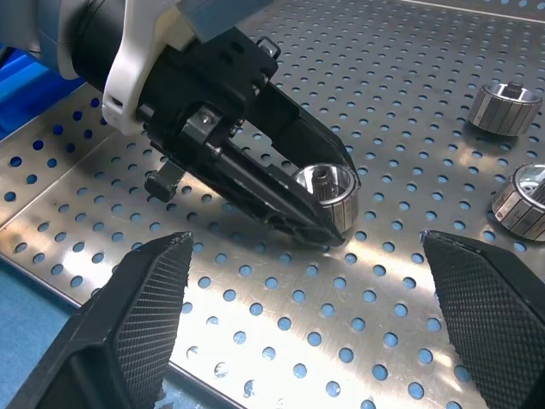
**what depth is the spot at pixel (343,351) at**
15.1 centimeters.

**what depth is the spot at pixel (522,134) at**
23.8 centimeters.

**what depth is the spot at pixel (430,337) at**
15.4 centimeters.

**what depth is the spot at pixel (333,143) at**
19.5 centimeters.

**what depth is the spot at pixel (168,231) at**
19.1 centimeters.

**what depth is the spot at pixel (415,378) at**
14.4 centimeters.

